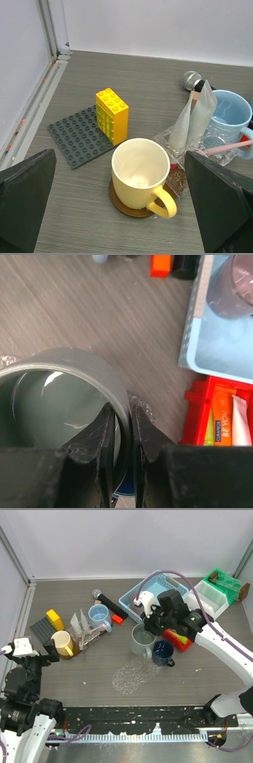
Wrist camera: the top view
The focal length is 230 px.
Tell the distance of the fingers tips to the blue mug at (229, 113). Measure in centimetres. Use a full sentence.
The blue mug at (229, 113) lies roughly 38.3 cm from the fingertips.

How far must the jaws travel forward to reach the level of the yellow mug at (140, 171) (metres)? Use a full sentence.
Moving straight along its axis, the tool tip reaches the level of the yellow mug at (140, 171) after 0.110 m.

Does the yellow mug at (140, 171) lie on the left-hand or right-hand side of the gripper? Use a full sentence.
To grasp the yellow mug at (140, 171), the jaws have to slide right.

